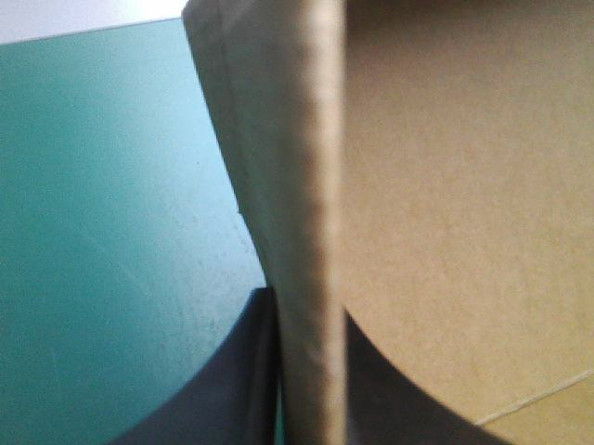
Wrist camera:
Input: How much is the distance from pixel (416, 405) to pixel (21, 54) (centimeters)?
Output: 51
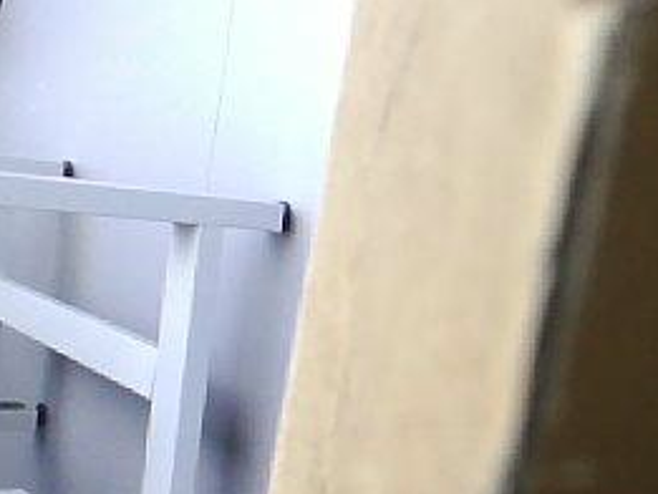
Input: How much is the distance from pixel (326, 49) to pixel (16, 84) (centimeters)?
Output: 135
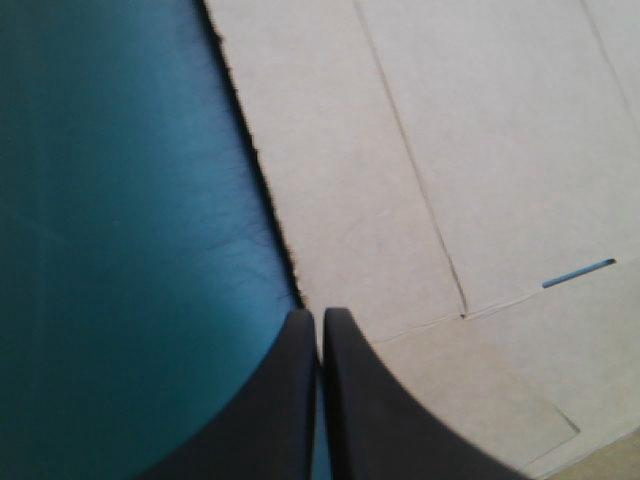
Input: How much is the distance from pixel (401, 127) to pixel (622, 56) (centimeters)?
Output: 19
